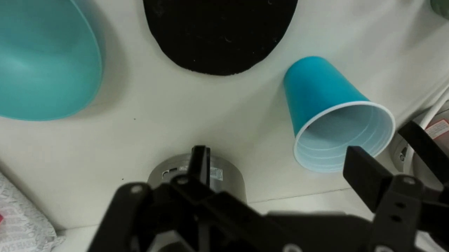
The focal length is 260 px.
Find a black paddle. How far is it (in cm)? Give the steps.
Pixel: (220, 38)
Endpoints: (154, 37), (282, 37)
Apparent span = 282 − 154 = 128 px
Real span ≈ 14.2 cm
Distance from the camera = focal length × real span ÷ apparent span = 260 × 14.2 ÷ 128 = 28.8 cm
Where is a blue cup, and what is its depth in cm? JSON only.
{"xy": [322, 99], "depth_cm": 23.7}
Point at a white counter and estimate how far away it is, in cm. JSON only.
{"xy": [157, 119], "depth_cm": 37.3}
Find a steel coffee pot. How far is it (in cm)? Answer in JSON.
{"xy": [229, 179], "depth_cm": 39.1}
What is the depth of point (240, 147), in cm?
41.6
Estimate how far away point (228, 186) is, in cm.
38.0
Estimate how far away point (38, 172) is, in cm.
44.3
